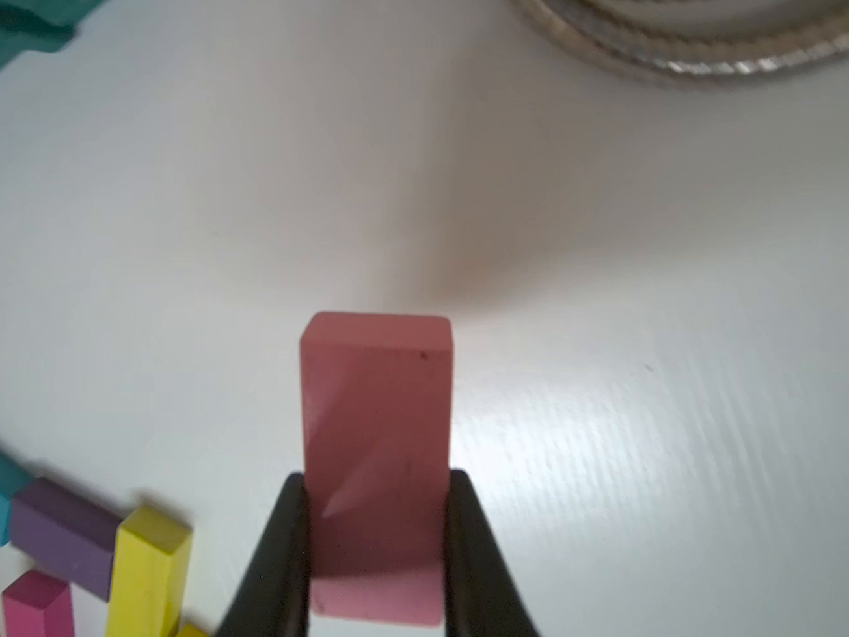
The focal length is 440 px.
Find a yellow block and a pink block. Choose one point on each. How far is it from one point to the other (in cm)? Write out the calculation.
Yellow block: at (151, 542), depth: about 19.1 cm
Pink block: at (377, 361), depth: about 8.0 cm
Difference across the image: about 13.7 cm
Depth difference = 19.1 - 8.0 = 11.1 cm
Total distance = sqrt(difference across the image^2 + depth difference^2) = sqrt(13.7^2 + 11.1^2) = 17.6 cm
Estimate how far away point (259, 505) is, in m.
0.184
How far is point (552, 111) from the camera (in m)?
0.130
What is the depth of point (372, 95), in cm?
14.3
